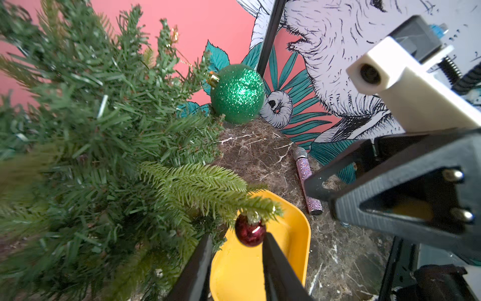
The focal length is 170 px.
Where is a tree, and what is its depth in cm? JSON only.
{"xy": [114, 195], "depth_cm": 15.6}
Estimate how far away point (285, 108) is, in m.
0.791
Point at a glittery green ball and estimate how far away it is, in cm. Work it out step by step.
Position in the image: (238, 92)
Endpoints: (217, 84), (262, 105)
Apparent size = sqrt((262 - 217)^2 + (105 - 84)^2) = 50 px
Real size ≈ 5.0 cm
Distance from the camera = focal length * real size / apparent size = 170 * 5.0 / 50 = 17.0 cm
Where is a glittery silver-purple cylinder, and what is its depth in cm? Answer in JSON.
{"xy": [314, 206], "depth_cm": 47.6}
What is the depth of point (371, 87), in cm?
13.2
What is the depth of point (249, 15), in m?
0.620
